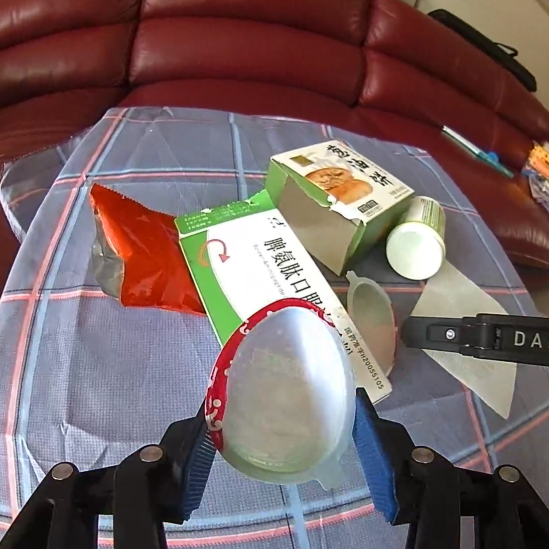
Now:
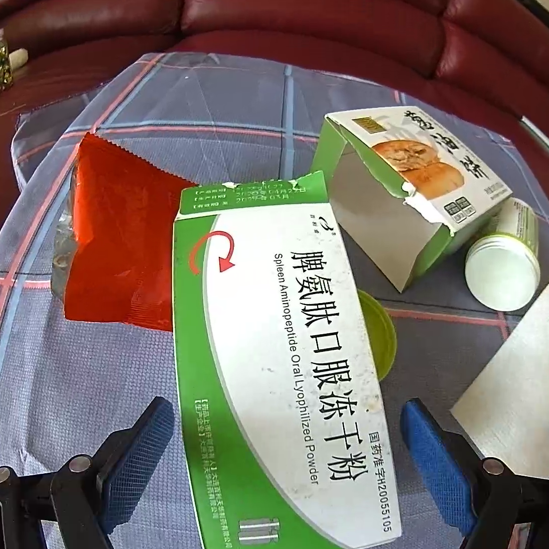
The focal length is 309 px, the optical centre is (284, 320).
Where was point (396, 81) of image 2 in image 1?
[324, 115]
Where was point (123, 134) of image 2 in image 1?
[111, 180]
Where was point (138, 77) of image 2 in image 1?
[109, 130]
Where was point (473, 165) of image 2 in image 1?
[380, 177]
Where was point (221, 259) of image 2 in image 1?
[220, 255]
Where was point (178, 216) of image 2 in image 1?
[181, 236]
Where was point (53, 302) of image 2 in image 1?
[81, 307]
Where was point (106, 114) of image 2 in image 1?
[90, 164]
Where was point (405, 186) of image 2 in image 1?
[329, 198]
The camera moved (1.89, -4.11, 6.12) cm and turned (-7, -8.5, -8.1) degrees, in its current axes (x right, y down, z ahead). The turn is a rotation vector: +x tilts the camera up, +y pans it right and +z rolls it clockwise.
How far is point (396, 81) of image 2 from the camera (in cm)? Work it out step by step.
In image 1: (324, 115)
Lens distortion: too large to triangulate
Depth ≈ 49.3 cm
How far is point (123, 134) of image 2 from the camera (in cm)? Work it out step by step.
In image 1: (111, 180)
Lens distortion: too large to triangulate
Depth ≈ 19.8 cm
